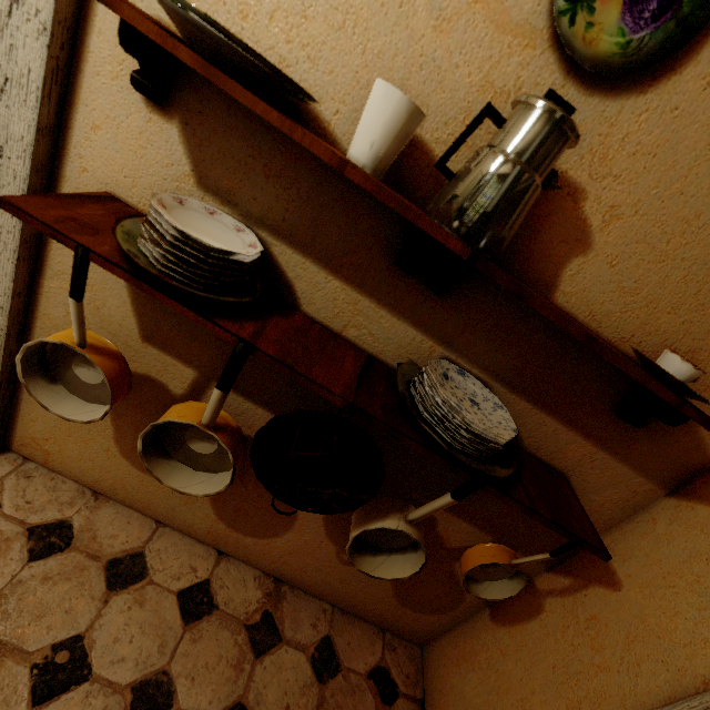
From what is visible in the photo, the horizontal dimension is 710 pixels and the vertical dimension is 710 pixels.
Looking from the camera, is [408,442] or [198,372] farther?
[198,372]

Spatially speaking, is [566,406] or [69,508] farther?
[69,508]

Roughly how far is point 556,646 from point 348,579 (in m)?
0.77

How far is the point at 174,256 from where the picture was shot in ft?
2.47

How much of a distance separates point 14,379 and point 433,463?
1.45 metres

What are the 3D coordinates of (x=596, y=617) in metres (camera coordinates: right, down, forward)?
(0.76, 0.83, 1.12)

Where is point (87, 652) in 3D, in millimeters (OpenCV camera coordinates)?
(-820, 912, 1087)

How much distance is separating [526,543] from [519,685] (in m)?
0.45

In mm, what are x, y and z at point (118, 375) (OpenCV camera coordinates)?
(-611, 53, 917)

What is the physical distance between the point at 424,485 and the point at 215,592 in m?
0.94

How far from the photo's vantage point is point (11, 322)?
3.47ft

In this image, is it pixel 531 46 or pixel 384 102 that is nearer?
pixel 384 102

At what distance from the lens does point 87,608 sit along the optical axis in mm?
1160

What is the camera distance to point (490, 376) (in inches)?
40.2

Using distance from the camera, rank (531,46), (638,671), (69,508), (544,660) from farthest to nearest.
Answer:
1. (69,508)
2. (544,660)
3. (638,671)
4. (531,46)

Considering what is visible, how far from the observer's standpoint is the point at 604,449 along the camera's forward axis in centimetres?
109

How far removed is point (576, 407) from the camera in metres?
1.04

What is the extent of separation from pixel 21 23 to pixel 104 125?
195 mm

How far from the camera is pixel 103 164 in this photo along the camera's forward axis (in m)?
0.88

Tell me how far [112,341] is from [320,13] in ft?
3.34

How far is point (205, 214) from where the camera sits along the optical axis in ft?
2.74

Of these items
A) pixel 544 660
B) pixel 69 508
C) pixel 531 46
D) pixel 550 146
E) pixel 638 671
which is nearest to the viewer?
pixel 550 146

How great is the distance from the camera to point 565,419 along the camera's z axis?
1058mm
